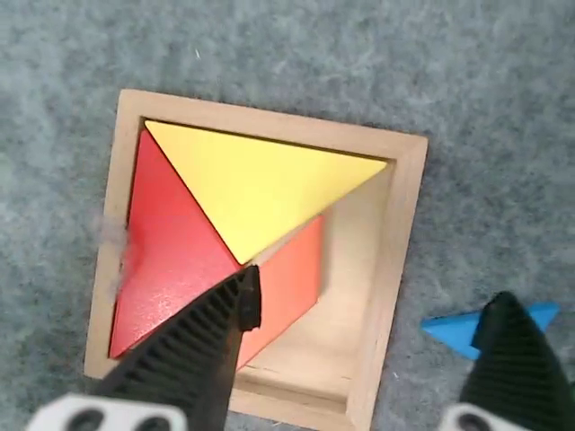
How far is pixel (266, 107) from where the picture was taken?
16.4cm.
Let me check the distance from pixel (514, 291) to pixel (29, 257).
20.5cm.
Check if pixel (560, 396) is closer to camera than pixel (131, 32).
Yes.
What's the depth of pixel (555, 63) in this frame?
15.0cm.
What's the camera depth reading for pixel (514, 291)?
15.7cm.
